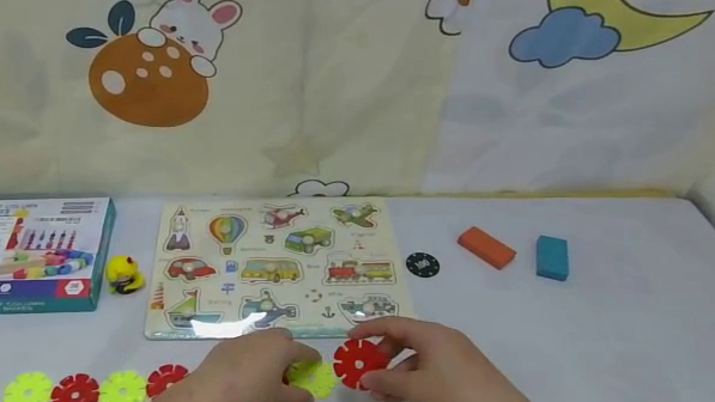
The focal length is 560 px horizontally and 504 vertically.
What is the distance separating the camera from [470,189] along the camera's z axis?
31.57 inches

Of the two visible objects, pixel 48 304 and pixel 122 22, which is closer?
pixel 122 22

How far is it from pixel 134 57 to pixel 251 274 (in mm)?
303

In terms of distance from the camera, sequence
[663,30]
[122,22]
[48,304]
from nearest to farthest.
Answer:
[122,22] → [48,304] → [663,30]

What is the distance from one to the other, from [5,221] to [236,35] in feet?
1.28

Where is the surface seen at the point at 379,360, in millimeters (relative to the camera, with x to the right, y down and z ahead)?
(17, 157, 515)

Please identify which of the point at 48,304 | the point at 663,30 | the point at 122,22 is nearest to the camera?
the point at 122,22

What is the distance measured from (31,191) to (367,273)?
1.483ft

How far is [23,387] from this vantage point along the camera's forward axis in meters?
0.52

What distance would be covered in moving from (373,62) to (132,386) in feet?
1.48

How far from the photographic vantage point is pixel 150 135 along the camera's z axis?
2.074ft

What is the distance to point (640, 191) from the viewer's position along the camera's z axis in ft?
2.76

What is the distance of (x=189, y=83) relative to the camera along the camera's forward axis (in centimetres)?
57.8

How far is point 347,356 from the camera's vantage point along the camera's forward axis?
51.5 centimetres

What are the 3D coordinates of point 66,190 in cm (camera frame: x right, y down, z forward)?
(-38.5, -1.5, 68.7)

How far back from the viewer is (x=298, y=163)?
0.71m

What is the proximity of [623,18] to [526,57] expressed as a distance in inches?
3.66

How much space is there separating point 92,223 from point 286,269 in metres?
0.25

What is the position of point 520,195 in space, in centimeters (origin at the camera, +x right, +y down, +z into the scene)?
(21.5, -1.0, 82.7)

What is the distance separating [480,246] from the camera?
2.362 feet

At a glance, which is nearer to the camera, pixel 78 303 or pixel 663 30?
pixel 78 303

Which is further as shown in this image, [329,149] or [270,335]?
[329,149]

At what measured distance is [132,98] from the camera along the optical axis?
1.927ft
